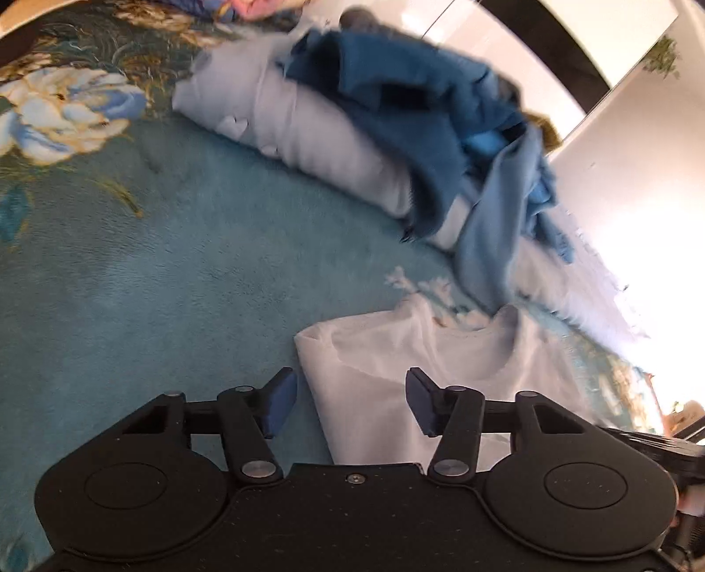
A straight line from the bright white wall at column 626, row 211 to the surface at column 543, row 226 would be 256.8cm long.
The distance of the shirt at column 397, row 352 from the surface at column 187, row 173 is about 19.8cm.
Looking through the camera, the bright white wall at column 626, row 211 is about 200.8cm away.
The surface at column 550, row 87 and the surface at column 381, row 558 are 200.7cm apart.
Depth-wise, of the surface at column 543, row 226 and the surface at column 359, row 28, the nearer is the surface at column 359, row 28.
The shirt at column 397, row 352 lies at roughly 20.2cm from the camera.
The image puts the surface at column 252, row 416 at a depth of 8.1cm.
